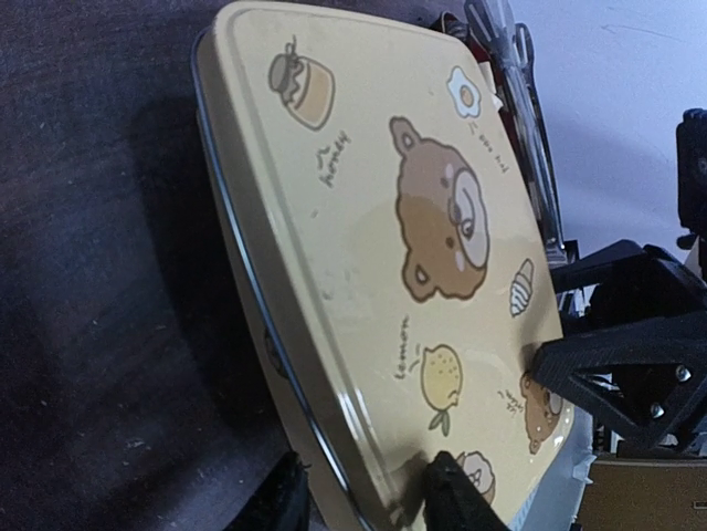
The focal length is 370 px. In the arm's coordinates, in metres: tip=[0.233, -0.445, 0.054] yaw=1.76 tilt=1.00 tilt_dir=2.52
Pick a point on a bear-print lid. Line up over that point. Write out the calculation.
Bear-print lid: at (361, 121)
Going straight down, the gripper lands at: (367, 470)
Offset right in the picture ≈ -0.016 m
Offset up in the picture ≈ 0.091 m
Picture right, in the arm's axes = (cos(yaw), sin(yaw)) = (cos(1.76), sin(1.76)) = (-0.188, 0.982)
Picture up, in the arm's axes = (-sin(yaw), cos(yaw)) = (-0.982, -0.188)
Move = offset right × picture right + offset up × picture up = -0.016 × (-0.188, 0.982) + 0.091 × (-0.982, -0.188) = (-0.086, -0.033) m
Target = tip + move = (0.233, -0.445) + (-0.086, -0.033) = (0.147, -0.478) m
Distance to move = √((-0.086)² + (-0.033)²) = 0.092 m
Lined up already (within 0.02 m)? 0.092 ≥ 0.02, so no
